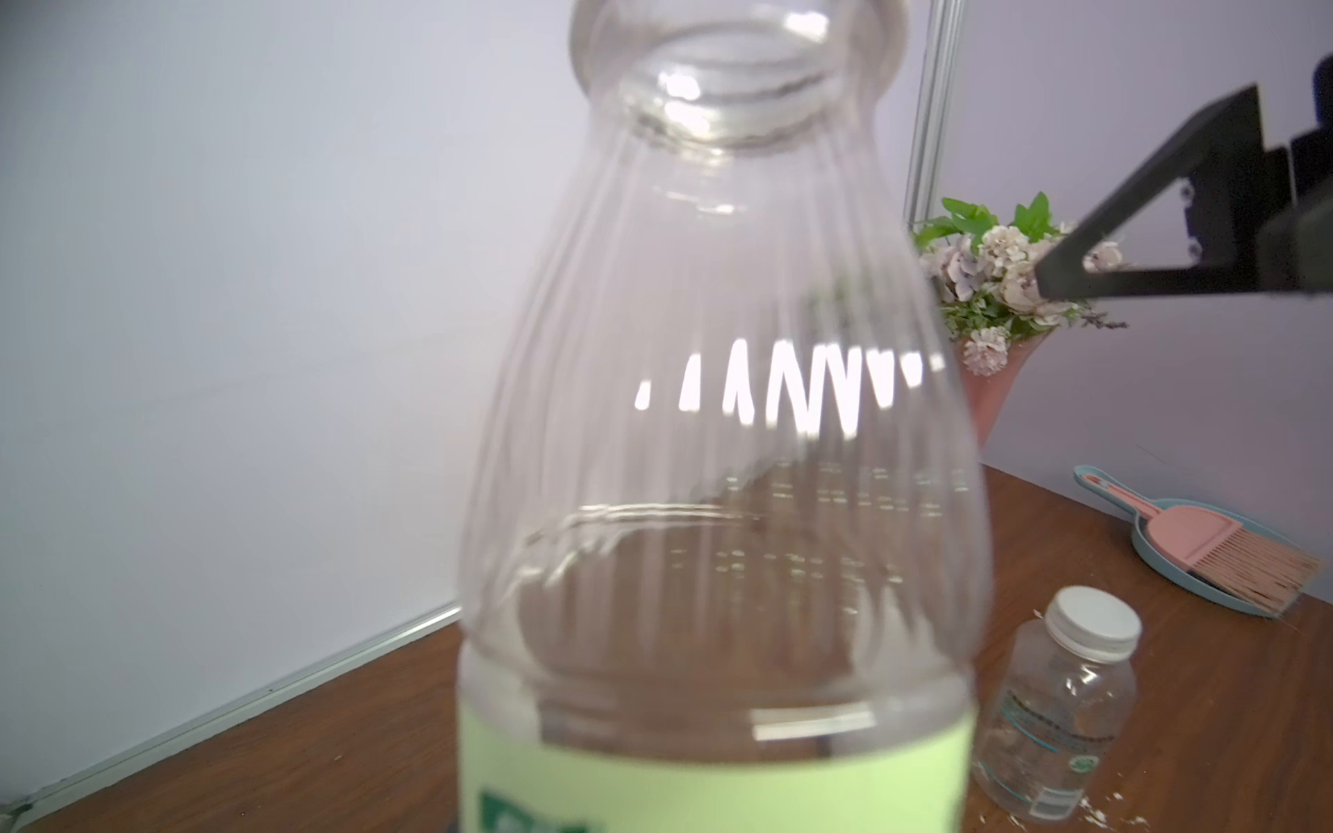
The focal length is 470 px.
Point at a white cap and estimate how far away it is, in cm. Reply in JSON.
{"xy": [1093, 625], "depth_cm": 26.6}
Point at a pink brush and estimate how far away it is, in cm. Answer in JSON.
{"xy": [1211, 556], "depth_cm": 47.8}
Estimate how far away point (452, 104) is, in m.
0.38
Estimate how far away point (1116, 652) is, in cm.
26.2
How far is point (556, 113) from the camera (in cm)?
41.9
